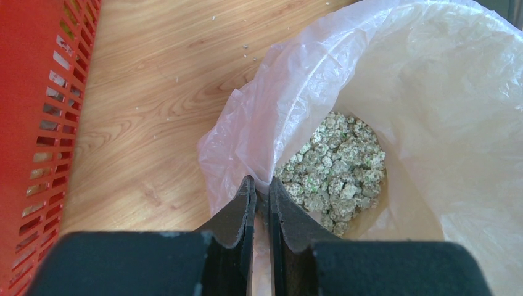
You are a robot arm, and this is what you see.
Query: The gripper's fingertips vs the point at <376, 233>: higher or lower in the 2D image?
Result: higher
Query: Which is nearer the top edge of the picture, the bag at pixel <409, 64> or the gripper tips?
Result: the bag at pixel <409, 64>
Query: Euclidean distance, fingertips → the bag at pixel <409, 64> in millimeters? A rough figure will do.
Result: around 172mm
